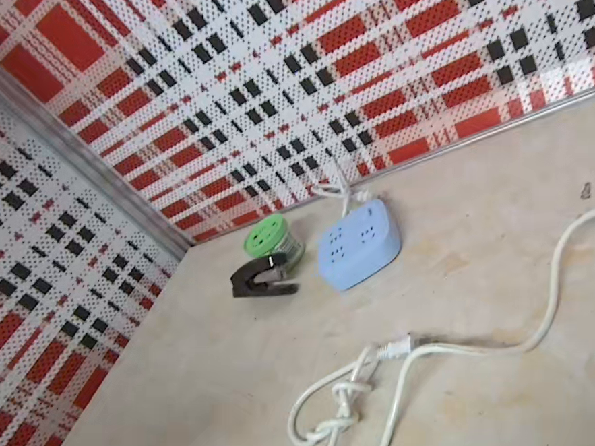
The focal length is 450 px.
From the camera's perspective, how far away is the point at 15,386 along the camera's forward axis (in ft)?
2.537

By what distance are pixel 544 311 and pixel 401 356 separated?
5.06 inches

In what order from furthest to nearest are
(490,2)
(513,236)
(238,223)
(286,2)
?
(238,223) → (286,2) → (490,2) → (513,236)

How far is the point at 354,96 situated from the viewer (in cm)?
67.2

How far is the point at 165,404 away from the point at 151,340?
0.573 ft

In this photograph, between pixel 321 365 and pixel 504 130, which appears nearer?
pixel 321 365

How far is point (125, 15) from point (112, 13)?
1.7cm

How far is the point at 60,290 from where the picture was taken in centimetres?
85.4

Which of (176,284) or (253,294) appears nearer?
(253,294)

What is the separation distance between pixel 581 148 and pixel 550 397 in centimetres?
26.7

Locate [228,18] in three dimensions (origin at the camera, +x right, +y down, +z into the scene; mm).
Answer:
(-79, -245, 665)

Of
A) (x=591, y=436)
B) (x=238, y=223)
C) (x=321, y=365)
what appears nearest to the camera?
(x=591, y=436)

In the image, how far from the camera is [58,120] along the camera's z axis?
2.974 feet

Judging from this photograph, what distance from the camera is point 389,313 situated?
0.447 metres

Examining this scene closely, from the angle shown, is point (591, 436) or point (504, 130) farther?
point (504, 130)

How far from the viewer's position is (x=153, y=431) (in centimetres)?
58.8

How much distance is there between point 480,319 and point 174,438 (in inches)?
14.91

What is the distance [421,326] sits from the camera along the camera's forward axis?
406 millimetres

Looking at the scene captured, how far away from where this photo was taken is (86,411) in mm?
748

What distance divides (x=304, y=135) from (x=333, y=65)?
5.01 inches

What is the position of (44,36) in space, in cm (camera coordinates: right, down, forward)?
(-34.2, -24.1, 79.2)

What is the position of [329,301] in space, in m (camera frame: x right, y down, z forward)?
(0.040, 0.087, 0.533)

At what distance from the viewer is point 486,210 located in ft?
1.496
